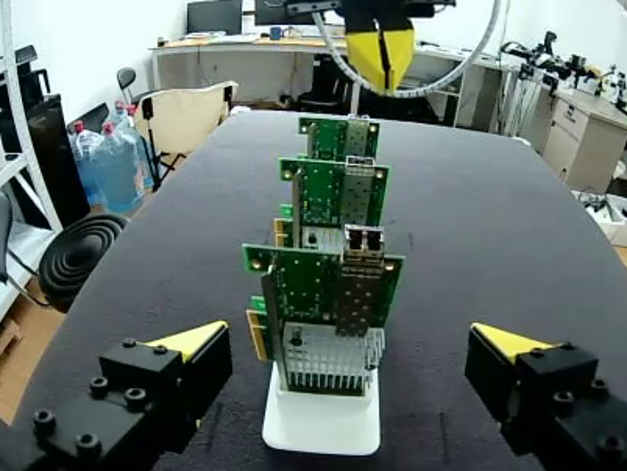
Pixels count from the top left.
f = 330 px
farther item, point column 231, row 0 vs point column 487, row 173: point column 231, row 0
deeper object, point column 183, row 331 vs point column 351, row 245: point column 183, row 331
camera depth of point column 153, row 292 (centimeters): 29
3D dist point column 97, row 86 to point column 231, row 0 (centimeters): 147
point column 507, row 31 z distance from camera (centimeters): 214
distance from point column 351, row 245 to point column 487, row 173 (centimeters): 49
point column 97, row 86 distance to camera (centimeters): 184
